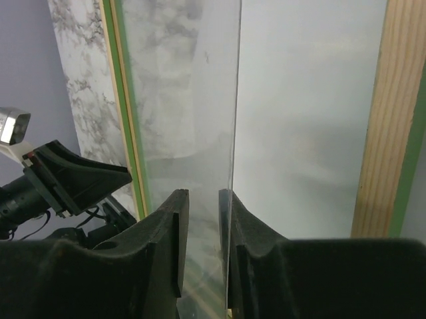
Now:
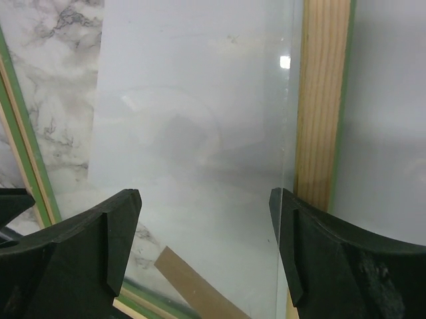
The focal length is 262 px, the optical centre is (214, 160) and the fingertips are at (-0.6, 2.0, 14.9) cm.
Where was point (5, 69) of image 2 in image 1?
[124, 69]
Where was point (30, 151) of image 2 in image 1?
[134, 137]
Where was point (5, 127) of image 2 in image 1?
[119, 116]
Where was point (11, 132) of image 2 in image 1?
[122, 120]
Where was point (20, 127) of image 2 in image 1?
[129, 118]
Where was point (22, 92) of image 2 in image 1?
[134, 89]
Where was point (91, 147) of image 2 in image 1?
[177, 140]
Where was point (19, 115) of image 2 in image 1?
[130, 108]
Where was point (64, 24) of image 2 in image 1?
[169, 35]
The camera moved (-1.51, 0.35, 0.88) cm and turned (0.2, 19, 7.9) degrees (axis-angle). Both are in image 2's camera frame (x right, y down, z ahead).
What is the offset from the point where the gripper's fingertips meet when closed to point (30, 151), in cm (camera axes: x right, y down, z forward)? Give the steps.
In image 1: (134, 137)
Lens distortion: small, but the point shifts too little to triangulate reliably
Depth by eye ≈ 29.8 cm
Right of the camera ≈ -21.3 cm
Down from the camera ≈ -1.1 cm
From the fingertips = (right, down, depth) − fingertips = (-21.3, -1.1, 29.8) − (-0.6, 2.0, 14.9) = (-20.7, -3.1, 14.9) cm
Would the fingertips close on that exact spot? no
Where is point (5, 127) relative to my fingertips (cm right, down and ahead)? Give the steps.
In image 1: (119, 116)
Lens distortion: small
With the camera's turn undone = (119, 116) rotated by (-0.2, -19, -7.9) degrees = (-4, 131)
Disparity in x = -4 − 5 = -9 px, too small to triangulate
Depth by eye ≈ 28.4 cm
Right of the camera ≈ -23.0 cm
Down from the camera ≈ -3.6 cm
From the fingertips = (right, down, depth) − fingertips = (-23.0, -3.6, 28.4) − (-0.6, 2.0, 14.9) = (-22.4, -5.6, 13.5) cm
Would the fingertips close on that exact spot? no
